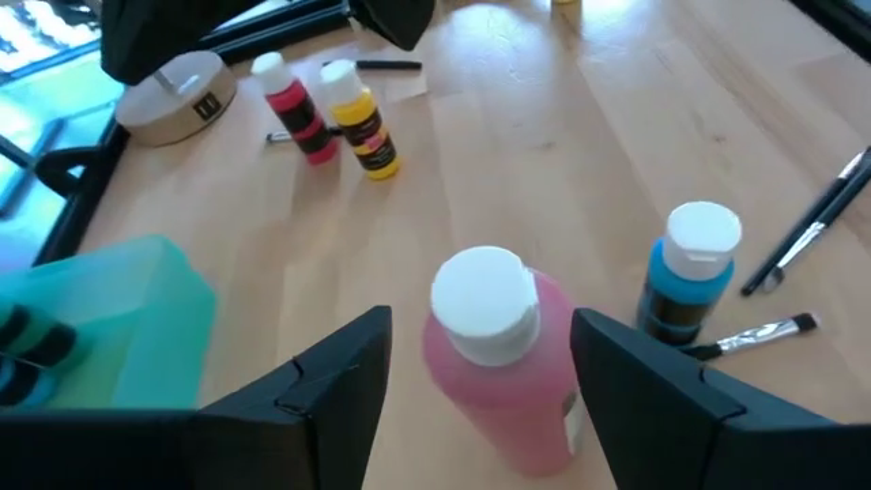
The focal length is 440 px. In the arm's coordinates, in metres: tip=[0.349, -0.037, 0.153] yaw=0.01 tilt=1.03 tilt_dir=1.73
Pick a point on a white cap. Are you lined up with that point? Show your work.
White cap: at (482, 294)
Spot straight below the gripper: (482, 331)
Offset right in the image ~ 0.000 m
Offset up in the image ~ 0.011 m
Image right, in the arm's axes = (cos(yaw), sin(yaw)) = (cos(0.01), sin(0.01)) = (1.000, 0.010)
Image up, in the arm's axes = (-sin(yaw), cos(yaw)) = (-0.010, 1.000)
Move = offset right * image right + offset up * image up = 0.000 * (1.000, 0.010) + 0.011 * (-0.010, 1.000) = (0.000, 0.011) m
Target = tip + move = (0.349, -0.037) + (0.000, 0.011) = (0.349, -0.026) m
Distance to move = sqrt(0.000**2 + 0.011**2) = 0.011 m
Lined up (within 0.02 m)? 0.011 < 0.02, so yes
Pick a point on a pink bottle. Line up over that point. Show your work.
Pink bottle: at (497, 354)
Spot straight below the gripper: (482, 331)
Offset right in the image ~ 0.002 m
Offset up in the image ~ -0.001 m
Image right, in the arm's axes = (cos(yaw), sin(yaw)) = (cos(0.01), sin(0.01)) = (1.000, 0.010)
Image up, in the arm's axes = (-sin(yaw), cos(yaw)) = (-0.010, 1.000)
Move = offset right * image right + offset up * image up = 0.002 * (1.000, 0.010) + (-0.001) * (-0.010, 1.000) = (0.002, -0.001) m
Target = tip + move = (0.349, -0.037) + (0.002, -0.001) = (0.351, -0.038) m
Distance to move = sqrt(0.002**2 + (-0.001)**2) = 0.002 m
Lined up before moving (within 0.02 m)? 0.002 < 0.02, so yes
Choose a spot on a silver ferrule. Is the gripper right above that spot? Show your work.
Silver ferrule: at (769, 332)
Spot straight below the gripper: (482, 331)
Offset right in the image ~ 0.136 m
Offset up in the image ~ 0.059 m
Image right, in the arm's axes = (cos(yaw), sin(yaw)) = (cos(0.01), sin(0.01)) = (1.000, 0.010)
Image up, in the arm's axes = (-sin(yaw), cos(yaw)) = (-0.010, 1.000)
Move = offset right * image right + offset up * image up = 0.136 * (1.000, 0.010) + 0.059 * (-0.010, 1.000) = (0.135, 0.060) m
Target = tip + move = (0.349, -0.037) + (0.135, 0.060) = (0.484, 0.023) m
Distance to move = sqrt(0.135**2 + 0.060**2) = 0.148 m
Lined up (within 0.02 m)? 0.148 >= 0.02, so no
